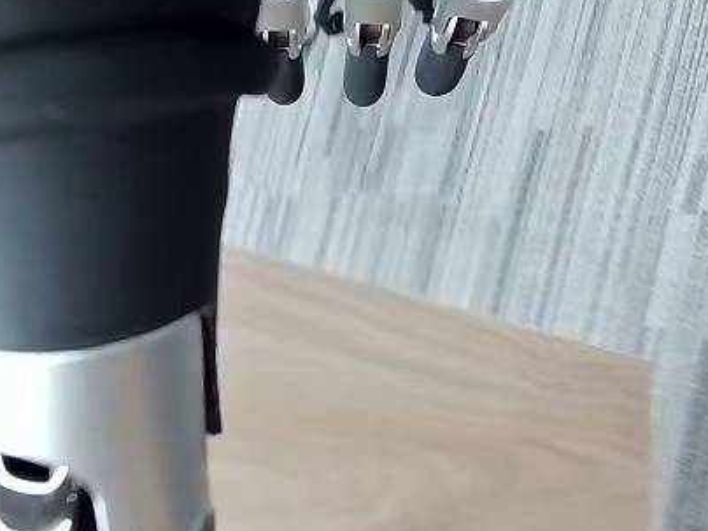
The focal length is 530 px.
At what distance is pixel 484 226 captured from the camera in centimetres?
85.6

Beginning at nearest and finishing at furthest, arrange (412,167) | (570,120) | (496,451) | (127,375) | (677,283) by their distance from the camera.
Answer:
(127,375)
(496,451)
(677,283)
(570,120)
(412,167)

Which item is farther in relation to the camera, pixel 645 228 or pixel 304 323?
pixel 645 228

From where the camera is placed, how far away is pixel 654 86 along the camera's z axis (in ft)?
2.293

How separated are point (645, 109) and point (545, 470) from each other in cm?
47.3

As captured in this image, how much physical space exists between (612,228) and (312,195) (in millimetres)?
678

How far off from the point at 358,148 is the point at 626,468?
0.759 meters

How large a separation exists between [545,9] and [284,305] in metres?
0.737

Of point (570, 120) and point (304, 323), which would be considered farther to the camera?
point (570, 120)

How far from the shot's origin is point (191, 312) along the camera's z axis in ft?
0.206

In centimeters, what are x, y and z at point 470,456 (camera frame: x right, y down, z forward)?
(8.9, 14.9, 44.1)

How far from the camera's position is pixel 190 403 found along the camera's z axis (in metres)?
0.066

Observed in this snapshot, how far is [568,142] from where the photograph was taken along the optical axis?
0.775 metres

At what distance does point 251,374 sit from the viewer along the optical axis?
325 mm

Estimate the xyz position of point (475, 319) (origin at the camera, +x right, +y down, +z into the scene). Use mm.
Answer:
(102, 45, 471)

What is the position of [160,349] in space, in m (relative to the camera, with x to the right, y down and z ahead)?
(-0.022, 0.010, 0.060)

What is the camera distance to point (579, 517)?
0.521m

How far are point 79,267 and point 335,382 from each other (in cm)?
32.4

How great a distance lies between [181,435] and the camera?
0.213 ft

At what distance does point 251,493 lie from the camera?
0.316 metres

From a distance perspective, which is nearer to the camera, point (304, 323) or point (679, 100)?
point (304, 323)

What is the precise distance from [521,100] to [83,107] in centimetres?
88.4

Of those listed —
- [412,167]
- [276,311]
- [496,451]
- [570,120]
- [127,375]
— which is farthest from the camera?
[412,167]
